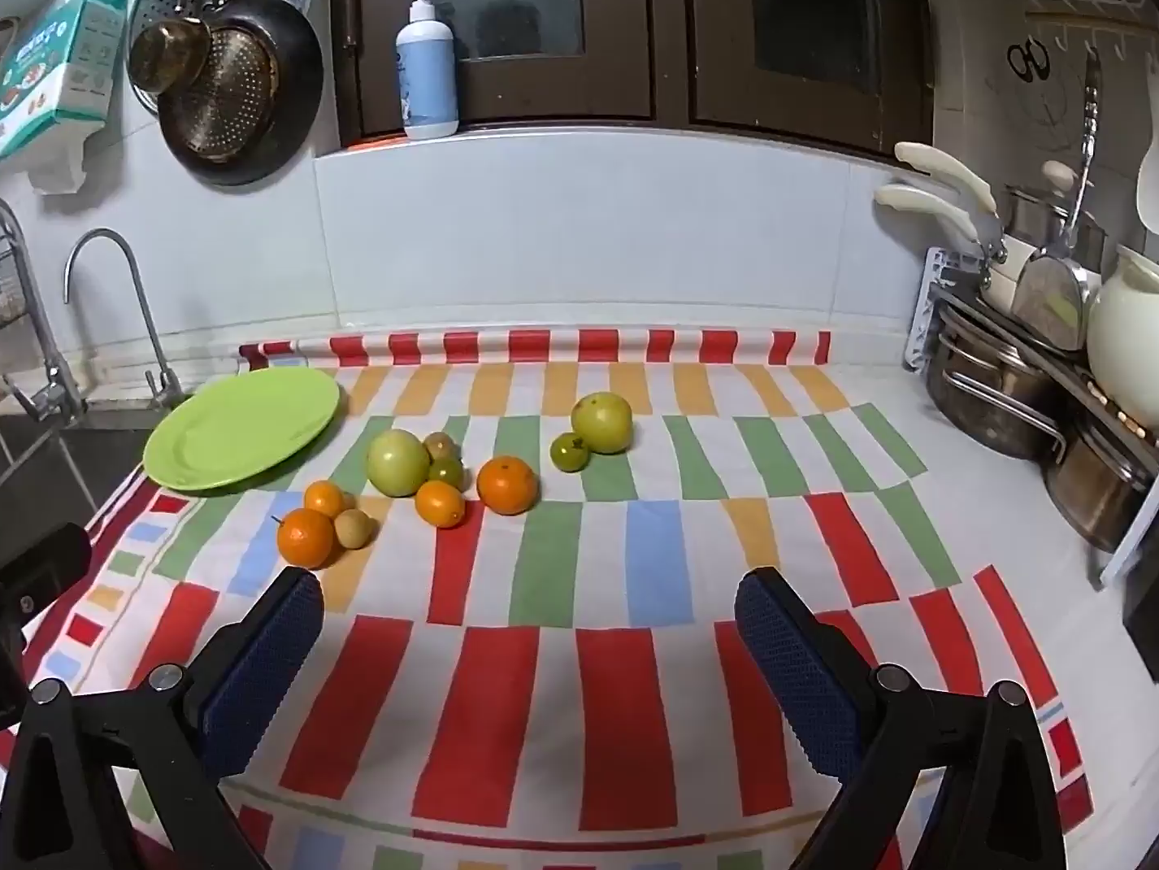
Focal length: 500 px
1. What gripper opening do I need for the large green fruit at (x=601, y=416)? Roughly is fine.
roughly 5 centimetres
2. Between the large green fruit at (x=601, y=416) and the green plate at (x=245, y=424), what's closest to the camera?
the large green fruit
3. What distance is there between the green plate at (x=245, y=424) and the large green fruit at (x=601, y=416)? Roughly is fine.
roughly 36 centimetres
